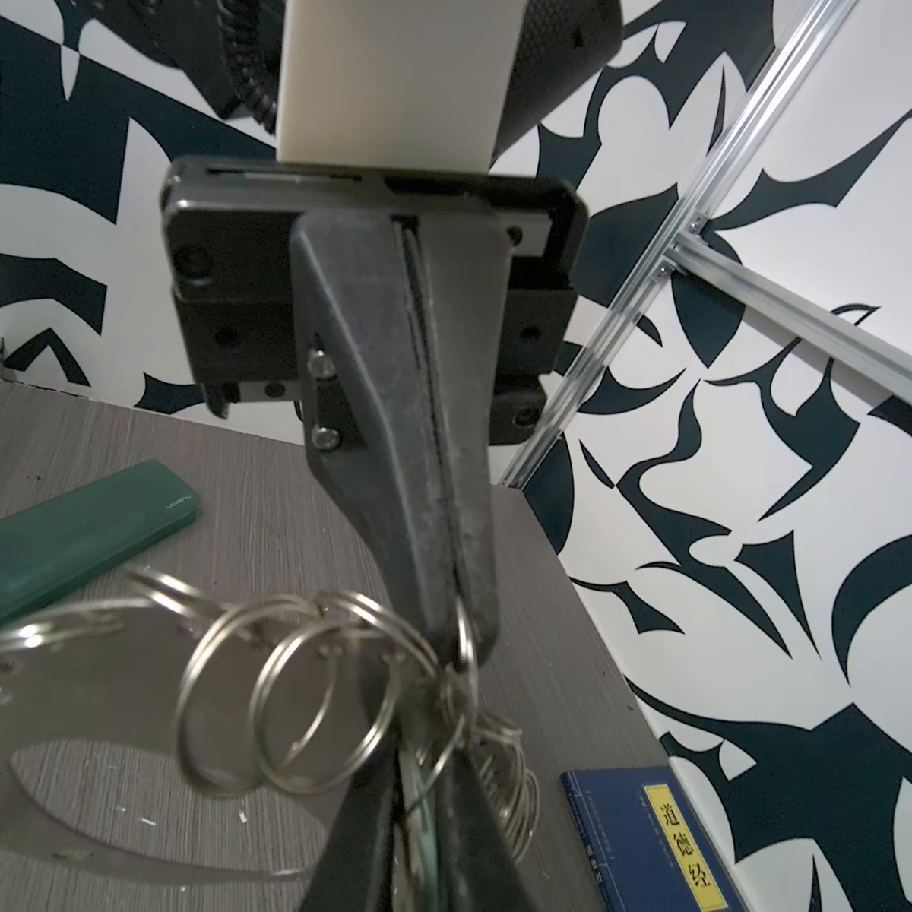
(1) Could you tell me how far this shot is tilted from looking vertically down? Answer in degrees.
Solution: Approx. 62°
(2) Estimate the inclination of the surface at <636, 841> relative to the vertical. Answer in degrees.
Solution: Approx. 87°
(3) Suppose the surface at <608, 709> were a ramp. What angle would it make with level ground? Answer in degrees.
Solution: Approx. 0°
